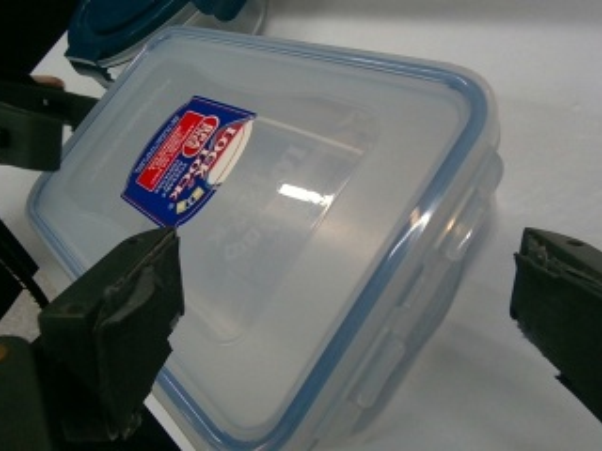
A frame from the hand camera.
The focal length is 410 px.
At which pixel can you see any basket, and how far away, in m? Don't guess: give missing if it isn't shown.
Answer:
missing
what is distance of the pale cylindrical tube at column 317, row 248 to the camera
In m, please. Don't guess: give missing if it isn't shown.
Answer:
missing
